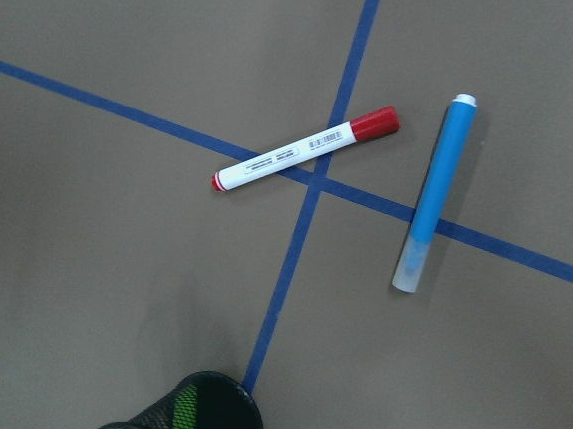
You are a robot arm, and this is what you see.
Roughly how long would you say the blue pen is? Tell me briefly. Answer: Looks like 134 mm.
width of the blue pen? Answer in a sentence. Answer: It measures about 16 mm.
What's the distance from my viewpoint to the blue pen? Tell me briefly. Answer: Approximately 292 mm.
